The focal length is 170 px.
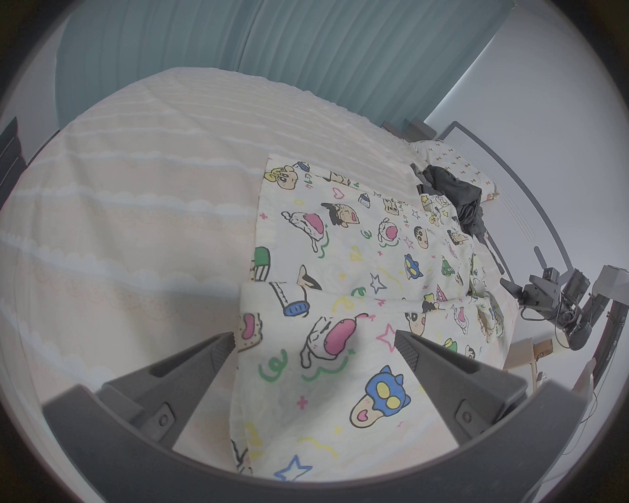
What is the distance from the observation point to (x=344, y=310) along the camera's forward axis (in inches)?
5.03

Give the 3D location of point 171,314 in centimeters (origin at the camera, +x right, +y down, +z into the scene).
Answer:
(-9.5, 4.2, 8.9)

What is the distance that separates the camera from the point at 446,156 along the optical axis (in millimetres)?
958

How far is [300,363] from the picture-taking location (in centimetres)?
9.6

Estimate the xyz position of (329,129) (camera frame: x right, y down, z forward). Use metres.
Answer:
(0.047, -0.352, 0.424)

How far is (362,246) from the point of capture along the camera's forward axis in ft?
0.665

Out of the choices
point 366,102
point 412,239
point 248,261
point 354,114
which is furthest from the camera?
point 366,102

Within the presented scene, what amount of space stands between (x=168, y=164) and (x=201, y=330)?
19.0cm

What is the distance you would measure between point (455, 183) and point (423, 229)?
370mm

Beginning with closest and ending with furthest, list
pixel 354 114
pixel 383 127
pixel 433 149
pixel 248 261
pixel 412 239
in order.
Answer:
pixel 248 261, pixel 412 239, pixel 354 114, pixel 433 149, pixel 383 127

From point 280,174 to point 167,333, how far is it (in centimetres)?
20.2

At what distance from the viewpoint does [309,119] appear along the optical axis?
0.412 m

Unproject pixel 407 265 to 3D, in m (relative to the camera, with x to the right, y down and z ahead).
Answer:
(0.134, 0.020, 0.224)

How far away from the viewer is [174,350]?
0.079 m

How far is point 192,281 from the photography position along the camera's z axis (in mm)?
107

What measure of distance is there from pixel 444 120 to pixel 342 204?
1880 mm

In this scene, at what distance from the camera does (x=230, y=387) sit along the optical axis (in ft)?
0.269

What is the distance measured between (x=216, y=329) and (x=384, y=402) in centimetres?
13.5

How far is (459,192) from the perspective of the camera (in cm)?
44.0

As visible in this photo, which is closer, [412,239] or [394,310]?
[394,310]

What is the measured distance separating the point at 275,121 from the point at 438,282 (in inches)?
17.59
